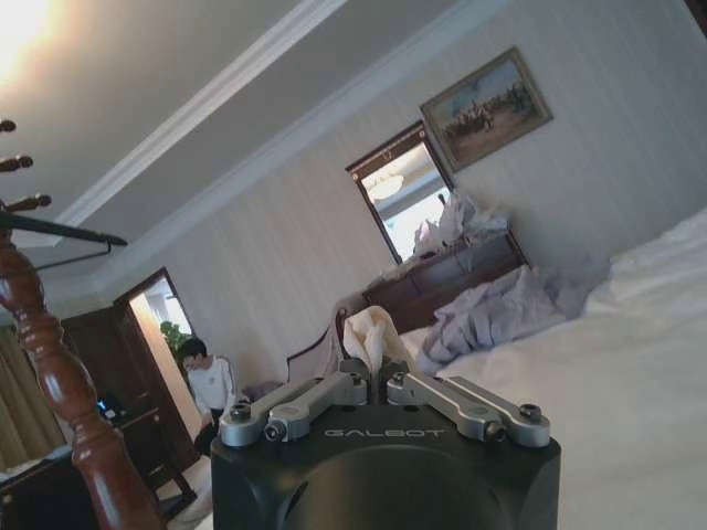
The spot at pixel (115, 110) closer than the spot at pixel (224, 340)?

yes

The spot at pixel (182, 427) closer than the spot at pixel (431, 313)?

no

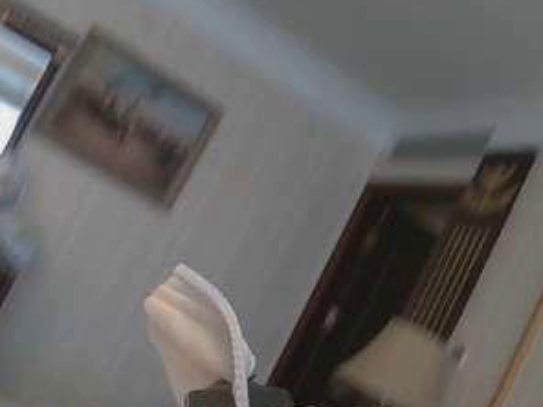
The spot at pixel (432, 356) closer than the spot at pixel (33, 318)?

yes

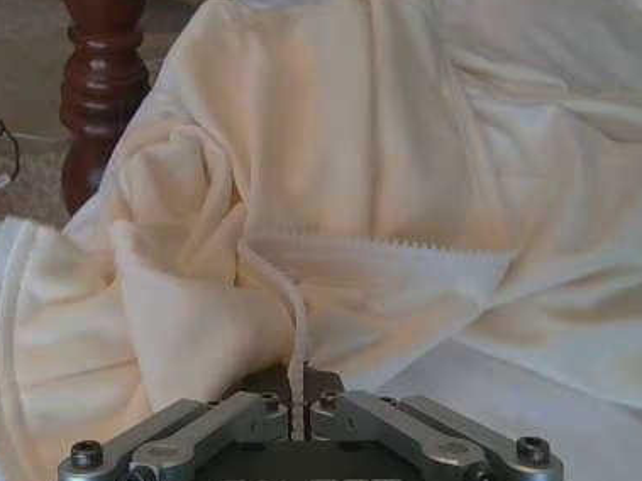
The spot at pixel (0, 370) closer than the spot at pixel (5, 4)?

yes

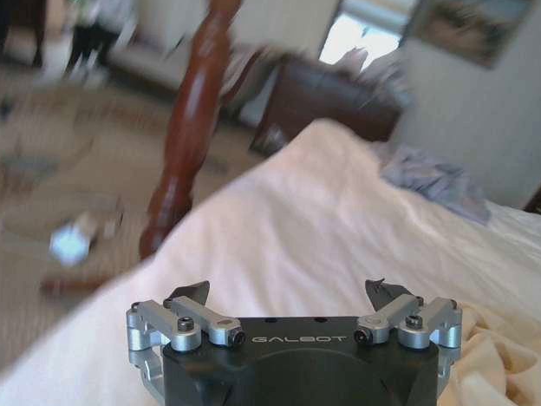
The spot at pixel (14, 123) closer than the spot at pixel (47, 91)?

yes

